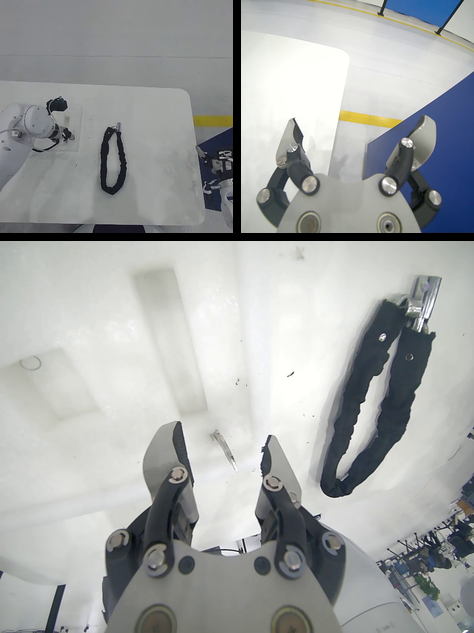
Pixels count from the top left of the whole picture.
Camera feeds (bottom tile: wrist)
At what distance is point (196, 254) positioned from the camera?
0.301 feet

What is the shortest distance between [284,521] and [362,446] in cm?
26.4

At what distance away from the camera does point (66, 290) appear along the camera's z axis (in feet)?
0.258

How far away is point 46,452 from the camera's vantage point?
0.126 meters

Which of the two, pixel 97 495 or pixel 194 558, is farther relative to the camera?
pixel 97 495

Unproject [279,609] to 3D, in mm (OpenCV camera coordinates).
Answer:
(15, 48, 48)

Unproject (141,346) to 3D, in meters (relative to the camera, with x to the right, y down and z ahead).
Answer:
(-0.050, -0.055, 0.102)

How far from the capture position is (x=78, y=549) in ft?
0.842

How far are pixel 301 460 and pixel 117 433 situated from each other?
225mm

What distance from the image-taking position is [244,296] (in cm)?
11.0

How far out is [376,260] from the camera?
120 millimetres

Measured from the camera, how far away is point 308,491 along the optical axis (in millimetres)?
309

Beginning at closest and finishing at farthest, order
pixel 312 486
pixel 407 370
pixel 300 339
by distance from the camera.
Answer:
pixel 300 339 < pixel 407 370 < pixel 312 486

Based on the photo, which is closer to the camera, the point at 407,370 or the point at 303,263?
the point at 303,263

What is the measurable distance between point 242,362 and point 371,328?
0.124 m

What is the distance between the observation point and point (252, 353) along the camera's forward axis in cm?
13.3

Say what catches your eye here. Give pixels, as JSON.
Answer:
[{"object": "clear tray", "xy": [167, 334]}]

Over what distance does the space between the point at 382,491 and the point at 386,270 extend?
432 mm
